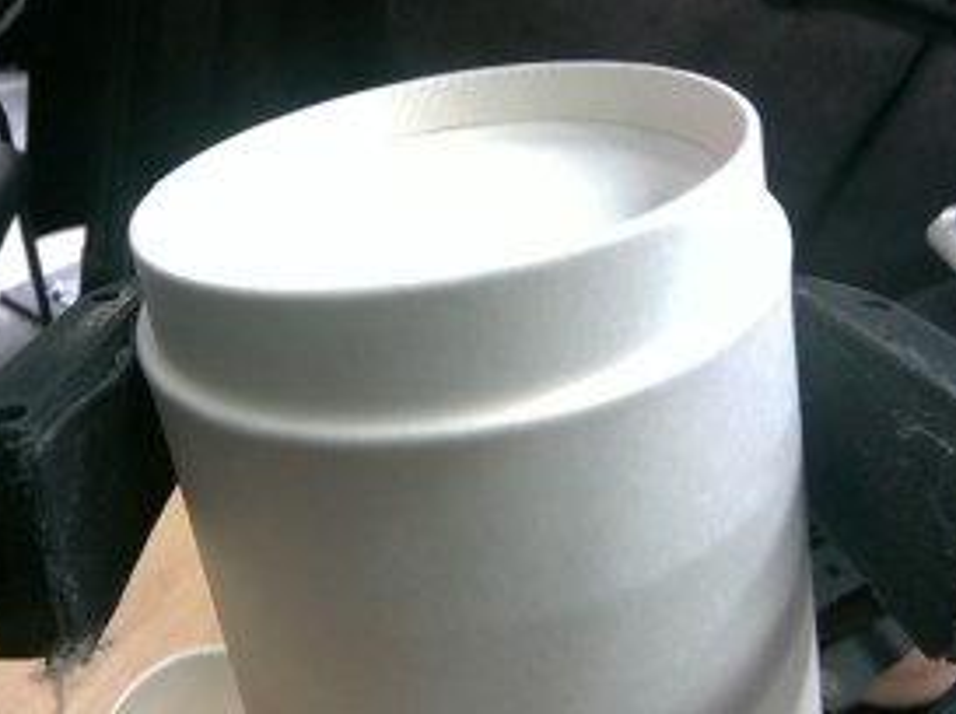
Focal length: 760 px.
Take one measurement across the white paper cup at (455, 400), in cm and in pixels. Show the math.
True size: about 6.1 cm
Edge pixels: (167, 418), (792, 379)
Size in the image = sqrt((792 - 167)^2 + (418 - 379)^2) = 626 px
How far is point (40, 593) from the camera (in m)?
0.072
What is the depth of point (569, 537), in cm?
6.5
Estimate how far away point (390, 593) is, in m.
0.068
